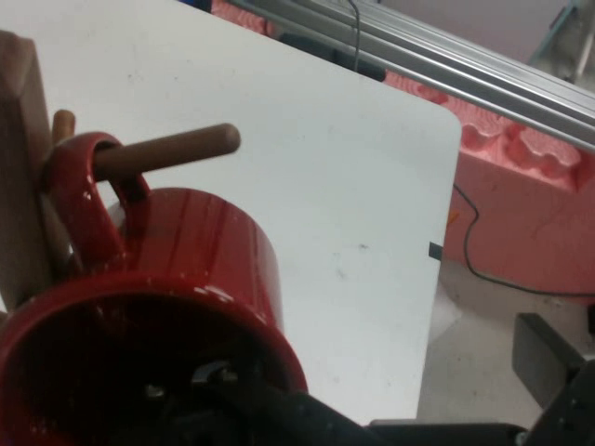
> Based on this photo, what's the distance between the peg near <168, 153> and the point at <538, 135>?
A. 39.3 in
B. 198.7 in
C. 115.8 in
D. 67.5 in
A.
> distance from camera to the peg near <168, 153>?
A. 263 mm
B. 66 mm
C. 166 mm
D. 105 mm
C.
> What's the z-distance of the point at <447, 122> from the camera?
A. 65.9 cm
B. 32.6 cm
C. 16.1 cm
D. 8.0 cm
A.
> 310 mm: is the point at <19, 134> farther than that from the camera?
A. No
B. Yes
A.
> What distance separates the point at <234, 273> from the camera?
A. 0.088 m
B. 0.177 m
B.
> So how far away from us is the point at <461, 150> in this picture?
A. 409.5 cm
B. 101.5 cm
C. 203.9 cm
B.
